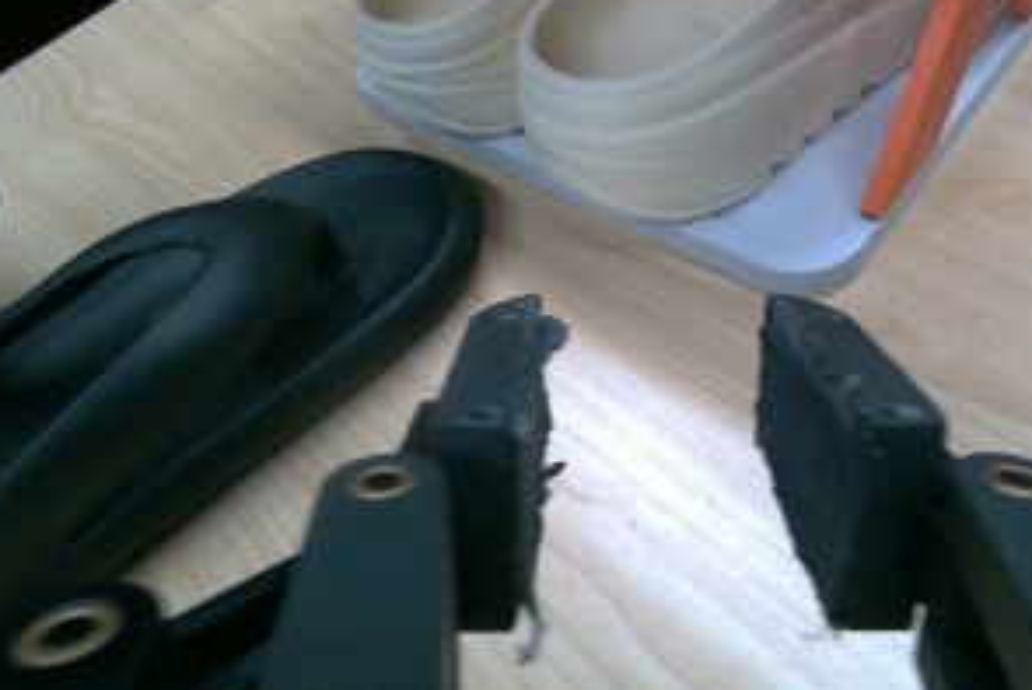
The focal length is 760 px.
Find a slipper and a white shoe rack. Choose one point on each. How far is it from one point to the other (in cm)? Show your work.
Slipper: at (85, 415), depth ≈ 19.6 cm
White shoe rack: at (792, 239), depth ≈ 23.1 cm
Offset across the image ≈ 19.9 cm
Depth offset = 23.1 − 19.6 = 3.5 cm
Distance = √(offset across the image² + depth offset²) = √(19.9² + 3.5²) = 20.2 cm
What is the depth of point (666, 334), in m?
0.23
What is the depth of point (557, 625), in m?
0.19
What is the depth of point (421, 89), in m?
0.27
